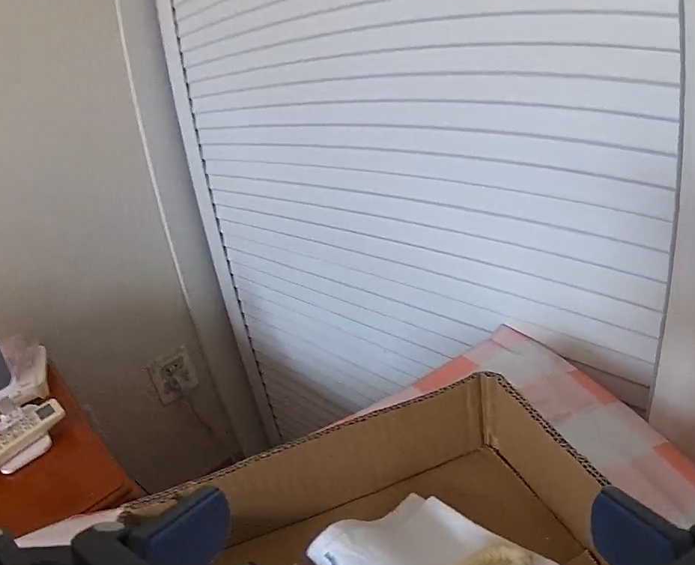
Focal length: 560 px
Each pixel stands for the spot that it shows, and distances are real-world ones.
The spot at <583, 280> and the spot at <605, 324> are 0.04 meters apart.
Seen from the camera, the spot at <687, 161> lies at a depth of 0.28 meters.
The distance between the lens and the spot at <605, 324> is 0.42 meters.
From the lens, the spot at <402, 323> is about 0.63 meters away.
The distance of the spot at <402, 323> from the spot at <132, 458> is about 0.62 meters.
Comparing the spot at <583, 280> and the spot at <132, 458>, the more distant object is the spot at <132, 458>.
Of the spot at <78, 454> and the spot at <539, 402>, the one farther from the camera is the spot at <78, 454>.
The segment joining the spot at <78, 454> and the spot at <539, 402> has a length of 0.47 meters.
